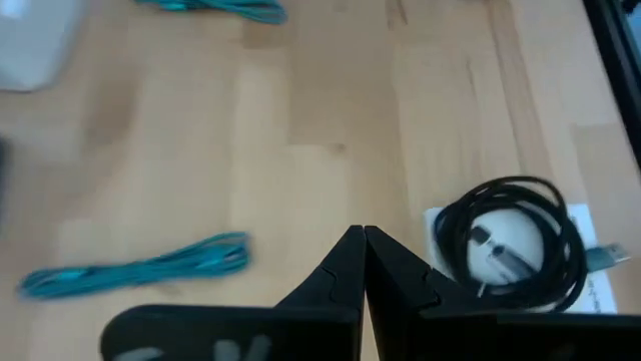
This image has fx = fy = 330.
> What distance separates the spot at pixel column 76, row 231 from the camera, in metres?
0.259 metres.
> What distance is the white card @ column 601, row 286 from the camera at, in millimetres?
217 millimetres.
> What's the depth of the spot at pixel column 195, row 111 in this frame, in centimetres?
28.8 centimetres.
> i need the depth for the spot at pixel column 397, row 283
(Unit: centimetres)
6.7 centimetres.
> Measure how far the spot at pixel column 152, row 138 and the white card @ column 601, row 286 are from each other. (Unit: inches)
14.2 inches.
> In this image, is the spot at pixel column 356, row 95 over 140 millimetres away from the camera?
Yes.
